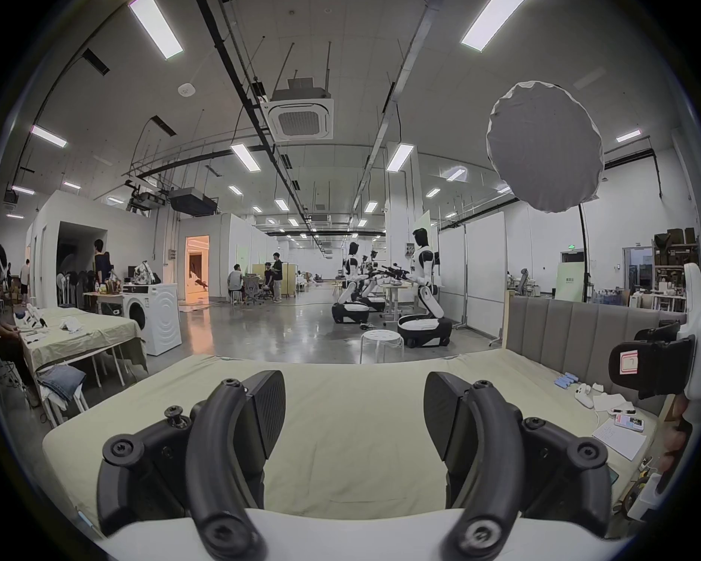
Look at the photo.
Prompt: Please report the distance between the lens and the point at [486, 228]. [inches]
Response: 106 in from the camera.

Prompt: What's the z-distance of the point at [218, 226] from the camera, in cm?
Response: It's roughly 640 cm from the lens.

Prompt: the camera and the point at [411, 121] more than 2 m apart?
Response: yes

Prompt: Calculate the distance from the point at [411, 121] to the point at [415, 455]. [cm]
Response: ~660 cm

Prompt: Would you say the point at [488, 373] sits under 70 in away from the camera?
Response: yes

